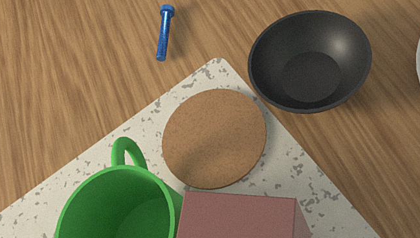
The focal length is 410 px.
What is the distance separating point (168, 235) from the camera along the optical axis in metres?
0.33

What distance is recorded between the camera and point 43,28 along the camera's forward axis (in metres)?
0.49

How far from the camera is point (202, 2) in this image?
1.439 feet

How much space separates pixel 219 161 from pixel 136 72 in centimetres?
14.0

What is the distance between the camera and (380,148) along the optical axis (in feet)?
1.04

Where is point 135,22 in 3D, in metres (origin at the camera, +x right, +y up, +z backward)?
(-0.082, 0.106, -0.455)

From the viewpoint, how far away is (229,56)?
398 millimetres

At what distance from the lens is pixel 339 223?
303mm

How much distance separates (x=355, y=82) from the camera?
32.7 cm

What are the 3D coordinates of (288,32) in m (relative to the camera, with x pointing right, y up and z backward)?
(0.070, 0.077, -0.365)

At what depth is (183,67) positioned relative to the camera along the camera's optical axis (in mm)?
408

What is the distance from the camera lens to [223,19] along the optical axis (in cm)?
42.0

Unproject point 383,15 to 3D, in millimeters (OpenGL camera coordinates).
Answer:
(155, 93, -367)
